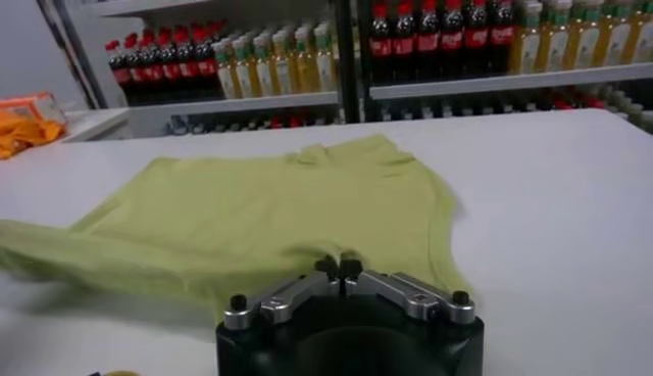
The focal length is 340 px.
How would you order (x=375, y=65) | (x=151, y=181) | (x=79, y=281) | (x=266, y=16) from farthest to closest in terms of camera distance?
(x=266, y=16) → (x=375, y=65) → (x=151, y=181) → (x=79, y=281)

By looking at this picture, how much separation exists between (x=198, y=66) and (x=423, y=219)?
3.596 feet

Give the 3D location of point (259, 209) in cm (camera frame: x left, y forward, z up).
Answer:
(9.5, 45.9, -2.4)

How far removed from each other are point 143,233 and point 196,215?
0.070 meters

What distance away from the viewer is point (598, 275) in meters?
0.303

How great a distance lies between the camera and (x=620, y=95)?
1.128 meters

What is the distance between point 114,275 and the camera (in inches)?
12.95

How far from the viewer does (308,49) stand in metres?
1.120

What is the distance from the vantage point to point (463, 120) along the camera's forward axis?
620 millimetres

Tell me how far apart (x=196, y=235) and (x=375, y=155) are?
29.4 cm

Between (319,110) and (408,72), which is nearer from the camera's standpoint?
(408,72)

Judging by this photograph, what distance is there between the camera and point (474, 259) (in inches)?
13.33

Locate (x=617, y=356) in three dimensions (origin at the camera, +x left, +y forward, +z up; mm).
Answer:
(-207, 242, -118)

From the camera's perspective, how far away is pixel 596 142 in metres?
0.500

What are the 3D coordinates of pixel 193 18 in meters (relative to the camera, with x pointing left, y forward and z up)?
(0.571, 1.405, 0.722)

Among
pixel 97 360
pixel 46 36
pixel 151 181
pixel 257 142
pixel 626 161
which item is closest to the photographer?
pixel 97 360

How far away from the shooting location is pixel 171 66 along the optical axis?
1211 millimetres

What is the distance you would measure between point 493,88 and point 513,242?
33.90 inches

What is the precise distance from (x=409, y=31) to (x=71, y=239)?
101.5 centimetres

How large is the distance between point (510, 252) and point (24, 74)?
105.68 inches

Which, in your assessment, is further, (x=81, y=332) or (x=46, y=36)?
(x=46, y=36)

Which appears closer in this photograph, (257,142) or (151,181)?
(151,181)

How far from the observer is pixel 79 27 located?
1799 mm
